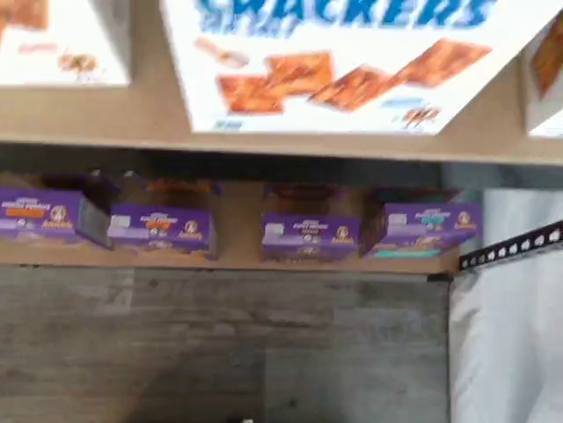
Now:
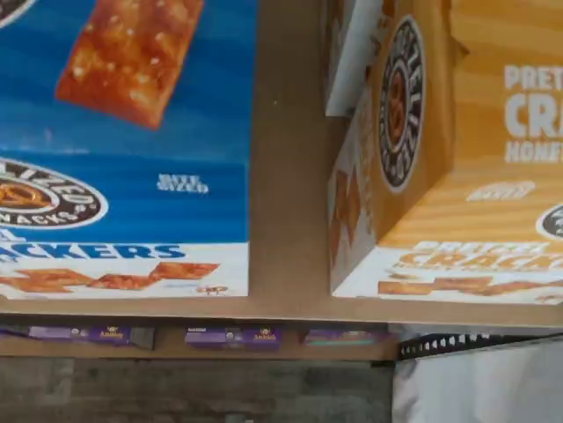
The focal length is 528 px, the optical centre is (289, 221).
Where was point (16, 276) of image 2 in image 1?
[255, 72]
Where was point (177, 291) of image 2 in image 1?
[384, 116]
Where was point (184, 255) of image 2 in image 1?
[481, 24]
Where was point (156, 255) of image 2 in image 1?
[452, 22]
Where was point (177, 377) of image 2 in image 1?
[236, 288]
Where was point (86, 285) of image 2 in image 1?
[312, 94]
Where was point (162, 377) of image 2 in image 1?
[221, 288]
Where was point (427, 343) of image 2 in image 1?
[503, 248]
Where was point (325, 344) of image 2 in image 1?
[389, 254]
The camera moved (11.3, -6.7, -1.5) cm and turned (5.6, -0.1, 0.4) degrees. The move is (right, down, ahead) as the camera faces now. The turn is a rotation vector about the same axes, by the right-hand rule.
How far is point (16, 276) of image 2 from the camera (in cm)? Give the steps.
In image 1: (255, 72)
Lens distortion: small
Corrected for the turn = (255, 72) rotated by (-5.6, 0.1, -0.4) degrees = (256, 127)
Parallax in x = 256 − 16 = 240 px
Pixels from centre = 256 − 289 = -33 px
Depth = (focal length × move right − pixels from centre × move ahead) / parallax = (528 × 11.3 − (-33) × (-1.5)) / 240 = (5966.4 − 49.5) / 240 = 5916.9 / 240 = 24.7 cm
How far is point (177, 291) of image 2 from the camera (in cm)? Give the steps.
In image 1: (384, 116)
Lens distortion: small
Corrected for the turn = (384, 116) rotated by (-5.6, 0.1, -0.4) degrees = (383, 168)
Parallax in x = 383 − 177 = 206 px
Pixels from centre = 383 − 289 = 94 px
Depth = (focal length × move right − pixels from centre × move ahead) / parallax = (528 × 11.3 − 94 × (-1.5)) / 206 = (5966.4 − (-141)) / 206 = 6107.4 / 206 = 29.6 cm
